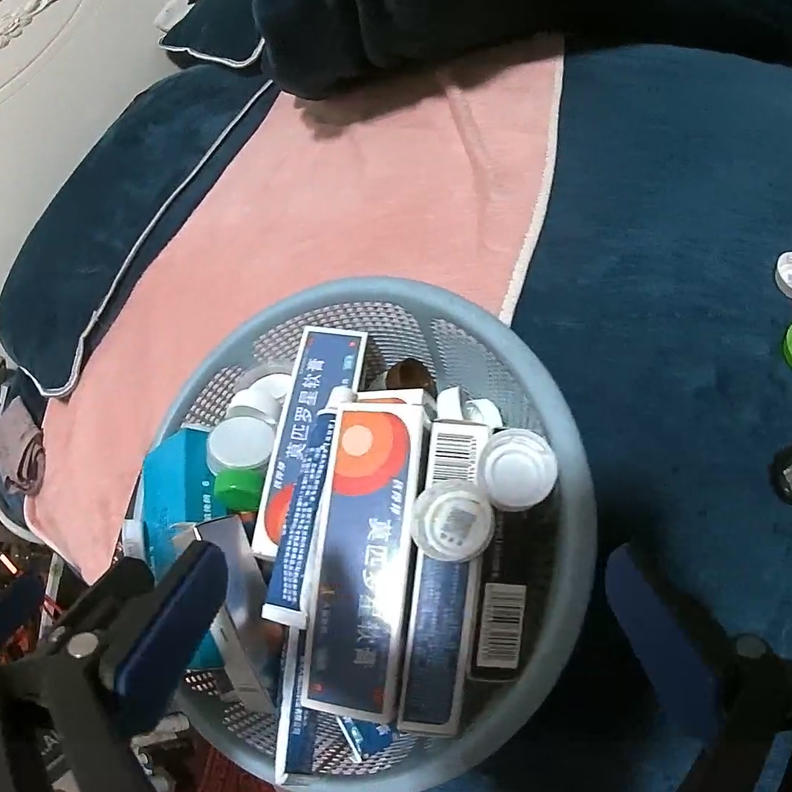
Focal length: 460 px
To move the basket at (x=410, y=319) onto the spot where the white cap at (x=518, y=463) is, which way and how far in camera left/right, up/down and forward/back?
A: 1.5 inches to the left, then 2.6 inches down, then 2.4 inches back B: 1.5 inches to the right, then 2.6 inches down, then 2.4 inches back C: 1.5 inches to the left, then 2.6 inches up, then 2.4 inches back D: 1.5 inches to the right, then 2.6 inches up, then 2.4 inches back
B

Does the white cap at (x=518, y=463) span more than 2 inches in width?
A: Yes B: No
B

